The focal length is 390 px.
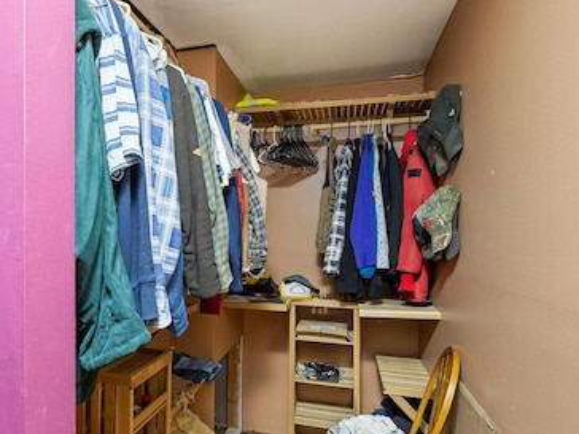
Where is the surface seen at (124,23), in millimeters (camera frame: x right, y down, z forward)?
(-409, -475, 909)

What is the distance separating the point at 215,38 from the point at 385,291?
1.74 m

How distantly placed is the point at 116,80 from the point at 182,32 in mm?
1302

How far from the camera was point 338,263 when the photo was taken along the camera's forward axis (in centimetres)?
222

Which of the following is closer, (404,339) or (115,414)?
(115,414)

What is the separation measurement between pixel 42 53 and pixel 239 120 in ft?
4.69

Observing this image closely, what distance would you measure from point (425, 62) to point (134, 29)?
198 centimetres

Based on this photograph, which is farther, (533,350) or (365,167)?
(365,167)

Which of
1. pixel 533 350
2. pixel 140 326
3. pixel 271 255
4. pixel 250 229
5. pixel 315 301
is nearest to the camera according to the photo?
pixel 140 326

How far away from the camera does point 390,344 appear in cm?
252

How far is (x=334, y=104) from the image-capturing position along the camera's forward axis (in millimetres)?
2208

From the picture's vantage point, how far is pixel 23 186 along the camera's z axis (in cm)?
49

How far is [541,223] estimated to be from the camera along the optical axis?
1.09m

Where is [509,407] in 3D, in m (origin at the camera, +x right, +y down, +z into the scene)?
(0.60, 0.54, 1.20)

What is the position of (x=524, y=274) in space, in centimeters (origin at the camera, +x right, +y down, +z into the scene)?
(60, 16, 117)

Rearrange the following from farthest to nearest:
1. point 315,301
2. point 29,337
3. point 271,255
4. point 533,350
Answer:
1. point 271,255
2. point 315,301
3. point 533,350
4. point 29,337

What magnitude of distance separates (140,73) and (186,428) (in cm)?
151

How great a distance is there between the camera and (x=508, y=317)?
1.25 m

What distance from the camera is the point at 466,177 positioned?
5.56 feet

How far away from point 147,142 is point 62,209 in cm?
36

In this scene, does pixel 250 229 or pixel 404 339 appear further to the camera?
pixel 404 339

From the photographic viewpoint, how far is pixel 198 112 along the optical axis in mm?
1196

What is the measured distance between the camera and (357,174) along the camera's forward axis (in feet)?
7.48
